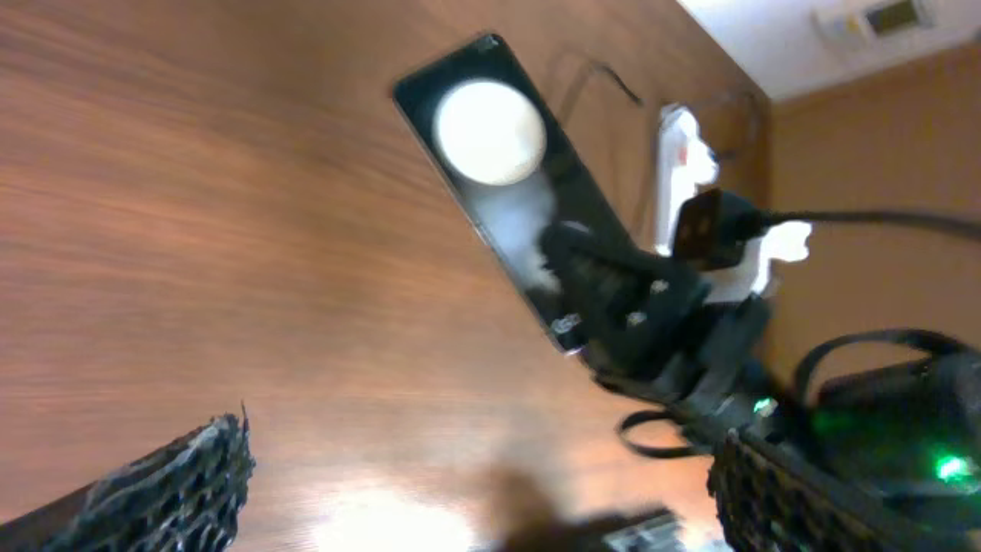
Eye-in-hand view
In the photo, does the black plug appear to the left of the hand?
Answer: no
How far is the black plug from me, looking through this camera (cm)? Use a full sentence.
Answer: The range from the camera to the black plug is 27.5 centimeters.
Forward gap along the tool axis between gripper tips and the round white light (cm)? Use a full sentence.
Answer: Depth-wise, along the approach, the round white light lies in front of the fingers by 18.8 centimeters.
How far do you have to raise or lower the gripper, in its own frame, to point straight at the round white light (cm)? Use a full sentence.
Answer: In the wrist view, the vertical jog that puts the tool tip in line with the round white light is 3.1 centimeters up.
